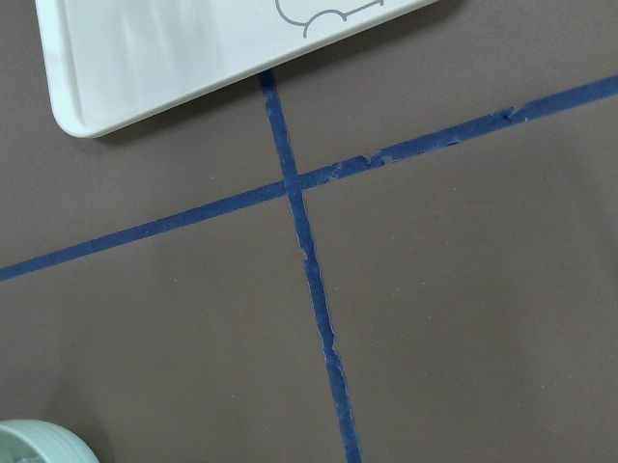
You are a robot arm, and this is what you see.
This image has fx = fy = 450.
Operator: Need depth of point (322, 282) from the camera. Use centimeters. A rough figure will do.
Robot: 28 centimeters.
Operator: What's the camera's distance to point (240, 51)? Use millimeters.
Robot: 296 millimeters.
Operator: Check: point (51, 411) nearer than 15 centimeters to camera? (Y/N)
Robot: N.
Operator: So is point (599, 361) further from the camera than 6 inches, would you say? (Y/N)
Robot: Y.
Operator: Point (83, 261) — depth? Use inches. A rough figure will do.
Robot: 13 inches.
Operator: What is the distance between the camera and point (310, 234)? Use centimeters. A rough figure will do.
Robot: 28 centimeters.
